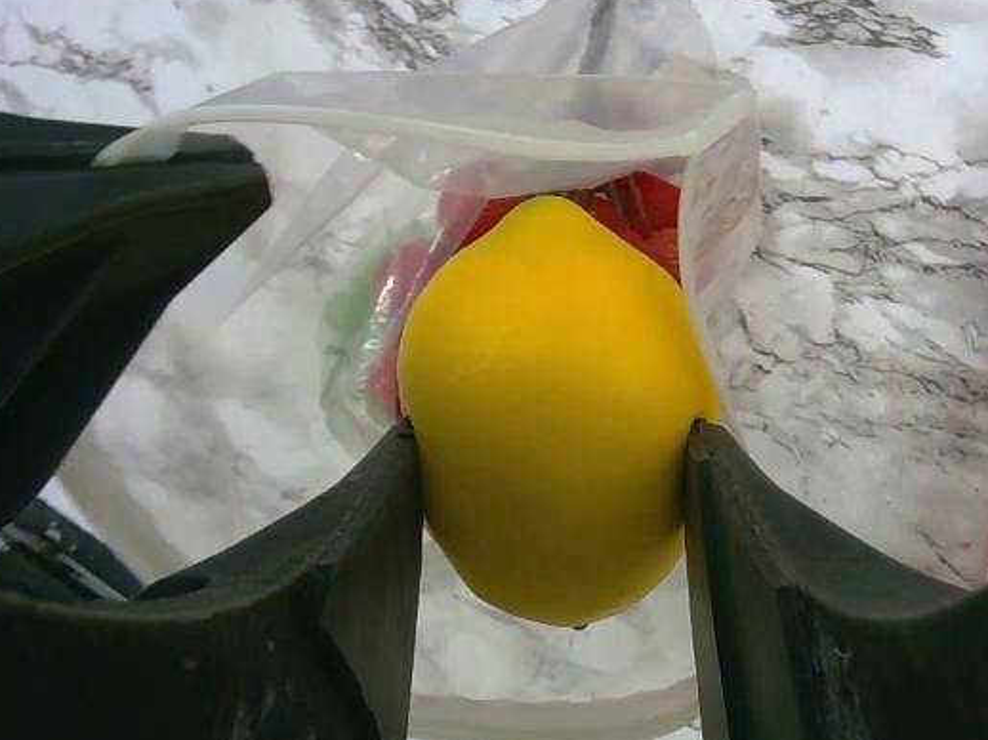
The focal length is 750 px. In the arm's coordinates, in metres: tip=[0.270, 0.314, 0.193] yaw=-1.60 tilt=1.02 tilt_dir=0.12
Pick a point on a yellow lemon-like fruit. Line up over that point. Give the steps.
Yellow lemon-like fruit: pixel (550, 380)
Going straight down, the gripper lands at: (573, 444)
Gap right in the image ≈ 0.003 m
Gap up in the image ≈ 0.011 m
Image right, in the arm's axes = (cos(yaw), sin(yaw)) = (cos(-1.60), sin(-1.60)) = (-0.029, -1.000)
Image up, in the arm's axes = (-sin(yaw), cos(yaw)) = (1.000, -0.029)
Move = gap right * image right + gap up * image up = 0.003 * (-0.029, -1.000) + 0.011 * (1.000, -0.029) = (0.011, -0.003) m
Target = tip + move = (0.270, 0.314) + (0.011, -0.003) = (0.281, 0.311) m
Length of the move = sqrt(0.011^2 + (-0.003)^2) = 0.011 m
Lined up before moving (within 0.02 m)? 0.011 < 0.02, so yes
